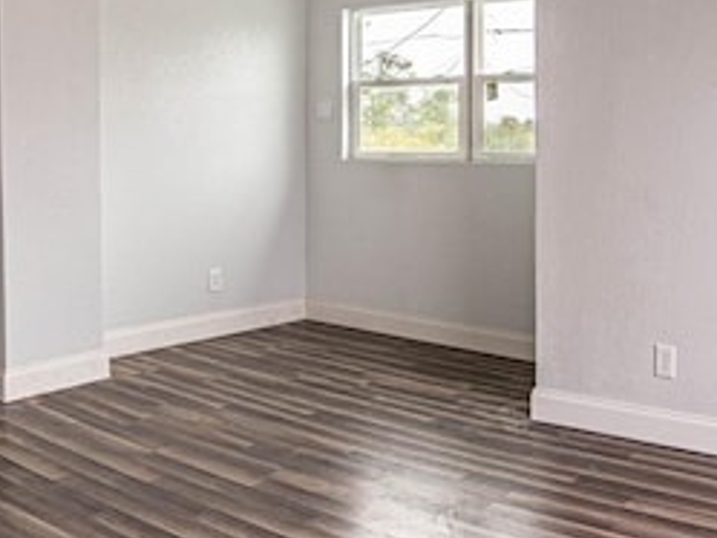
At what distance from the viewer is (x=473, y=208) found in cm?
551

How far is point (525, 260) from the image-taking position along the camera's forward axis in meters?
5.28

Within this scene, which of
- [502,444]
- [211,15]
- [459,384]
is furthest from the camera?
[211,15]

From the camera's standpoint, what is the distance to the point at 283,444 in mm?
4010

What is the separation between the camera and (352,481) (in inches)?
140

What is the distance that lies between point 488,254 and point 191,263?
73.3 inches

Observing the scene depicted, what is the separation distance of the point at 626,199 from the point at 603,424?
995 mm

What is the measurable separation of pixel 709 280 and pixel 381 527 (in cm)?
162

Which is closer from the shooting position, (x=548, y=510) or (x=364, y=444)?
(x=548, y=510)

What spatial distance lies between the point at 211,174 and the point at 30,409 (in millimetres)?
1890

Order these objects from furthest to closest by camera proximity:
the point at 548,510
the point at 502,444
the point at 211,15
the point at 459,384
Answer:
the point at 211,15, the point at 459,384, the point at 502,444, the point at 548,510

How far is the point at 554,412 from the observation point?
4.13 meters

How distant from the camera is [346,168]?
6.20m

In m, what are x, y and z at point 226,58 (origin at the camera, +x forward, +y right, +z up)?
(5.91, -0.82, 1.37)

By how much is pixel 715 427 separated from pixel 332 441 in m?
1.60

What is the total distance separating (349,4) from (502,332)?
2427 mm

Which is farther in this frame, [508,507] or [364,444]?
[364,444]

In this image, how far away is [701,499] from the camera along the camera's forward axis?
3203mm

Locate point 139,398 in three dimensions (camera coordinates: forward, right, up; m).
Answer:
(4.78, -1.03, -0.61)

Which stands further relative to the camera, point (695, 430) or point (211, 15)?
point (211, 15)

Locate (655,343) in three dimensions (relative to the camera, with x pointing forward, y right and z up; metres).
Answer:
(3.76, 1.27, -0.32)

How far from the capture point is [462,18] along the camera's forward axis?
548 centimetres

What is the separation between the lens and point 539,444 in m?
3.87
